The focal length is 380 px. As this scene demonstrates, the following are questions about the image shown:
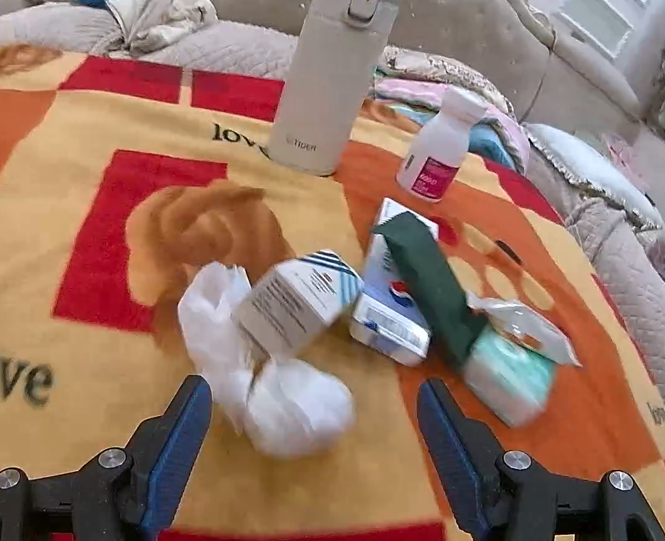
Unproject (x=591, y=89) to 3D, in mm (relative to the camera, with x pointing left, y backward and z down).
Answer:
(-1314, -1452, -927)

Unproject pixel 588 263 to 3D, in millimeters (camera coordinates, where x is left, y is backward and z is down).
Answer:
(-343, -433, -14)

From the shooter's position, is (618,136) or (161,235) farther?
(618,136)

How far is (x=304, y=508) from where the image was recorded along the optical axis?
13.0cm

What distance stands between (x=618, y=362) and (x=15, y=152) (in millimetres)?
539

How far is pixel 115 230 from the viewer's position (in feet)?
0.634

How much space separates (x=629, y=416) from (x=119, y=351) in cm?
37.1

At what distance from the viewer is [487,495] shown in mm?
67

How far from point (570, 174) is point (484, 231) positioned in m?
1.234

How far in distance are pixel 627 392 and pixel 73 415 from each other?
1.315 ft

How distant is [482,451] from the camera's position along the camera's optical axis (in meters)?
0.079

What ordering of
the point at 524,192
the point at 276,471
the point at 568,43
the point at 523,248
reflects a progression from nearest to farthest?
the point at 276,471, the point at 523,248, the point at 524,192, the point at 568,43

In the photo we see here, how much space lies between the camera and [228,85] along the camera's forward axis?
0.397 m

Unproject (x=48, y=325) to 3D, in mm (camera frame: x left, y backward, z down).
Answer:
(131, -141, 24)

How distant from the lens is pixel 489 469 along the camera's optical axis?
73 mm

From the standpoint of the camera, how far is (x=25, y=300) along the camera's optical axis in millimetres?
143

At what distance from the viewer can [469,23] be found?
1.220 m

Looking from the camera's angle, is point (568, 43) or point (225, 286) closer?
point (225, 286)

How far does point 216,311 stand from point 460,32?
1563 millimetres

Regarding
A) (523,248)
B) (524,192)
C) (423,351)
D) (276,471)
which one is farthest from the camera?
(524,192)

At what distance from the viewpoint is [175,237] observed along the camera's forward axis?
8.14 inches

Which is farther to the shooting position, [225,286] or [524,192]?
[524,192]

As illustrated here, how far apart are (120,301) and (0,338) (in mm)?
65
